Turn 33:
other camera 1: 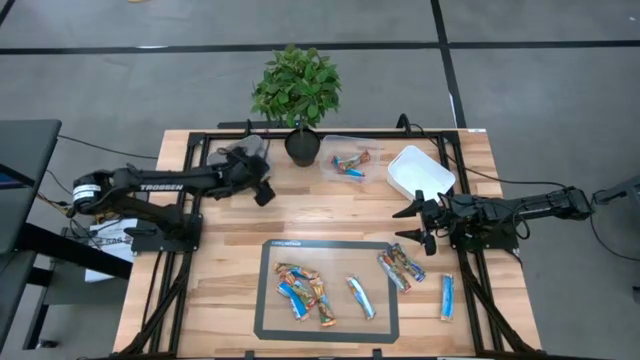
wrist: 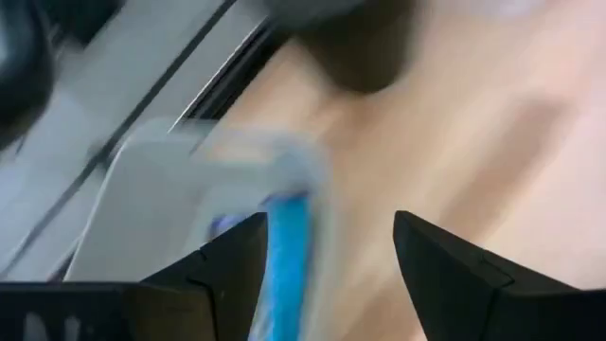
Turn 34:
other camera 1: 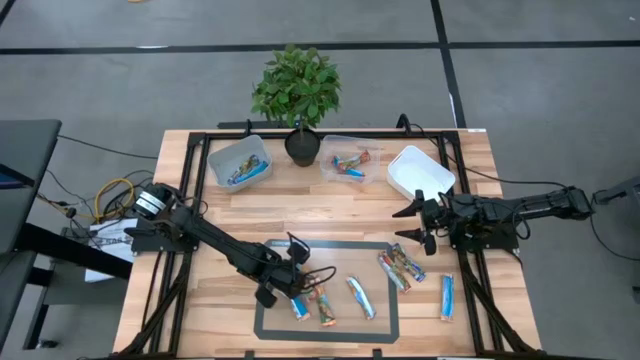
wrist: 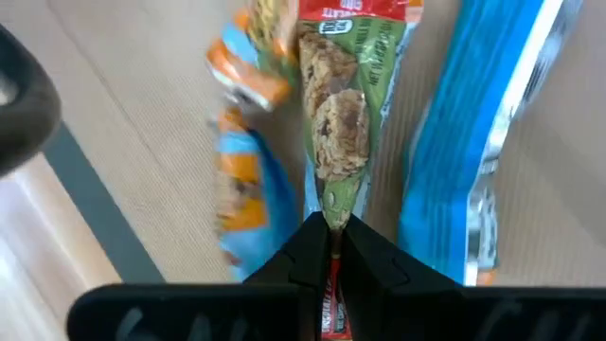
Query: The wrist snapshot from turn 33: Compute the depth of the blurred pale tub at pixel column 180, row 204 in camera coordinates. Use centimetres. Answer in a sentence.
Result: From where the picture was taken, the blurred pale tub at pixel column 180, row 204 is about 24.0 centimetres away.
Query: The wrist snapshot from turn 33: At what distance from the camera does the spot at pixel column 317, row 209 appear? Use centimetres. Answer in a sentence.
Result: The camera sees the spot at pixel column 317, row 209 at a depth of 22.5 centimetres.
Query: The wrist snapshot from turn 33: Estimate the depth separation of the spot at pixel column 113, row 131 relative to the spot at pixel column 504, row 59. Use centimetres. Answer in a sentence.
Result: Measured from the camera, the spot at pixel column 113, row 131 sits behind the spot at pixel column 504, row 59 by 157.9 centimetres.
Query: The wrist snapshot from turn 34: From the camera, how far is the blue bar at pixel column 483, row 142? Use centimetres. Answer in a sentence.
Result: The blue bar at pixel column 483, row 142 has a depth from the camera of 9.7 centimetres.
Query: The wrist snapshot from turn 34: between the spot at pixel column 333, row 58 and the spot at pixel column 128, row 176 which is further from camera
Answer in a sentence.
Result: When the spot at pixel column 333, row 58 and the spot at pixel column 128, row 176 are compared by camera distance, the farther is the spot at pixel column 128, row 176.
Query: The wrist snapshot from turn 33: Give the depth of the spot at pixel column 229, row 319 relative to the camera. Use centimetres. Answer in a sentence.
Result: The estimated depth of the spot at pixel column 229, row 319 from the camera is 6.9 centimetres.
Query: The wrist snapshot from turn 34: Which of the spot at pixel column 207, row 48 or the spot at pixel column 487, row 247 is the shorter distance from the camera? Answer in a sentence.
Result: The spot at pixel column 207, row 48 and the spot at pixel column 487, row 247 differ in depth, and the closer of them is the spot at pixel column 487, row 247.
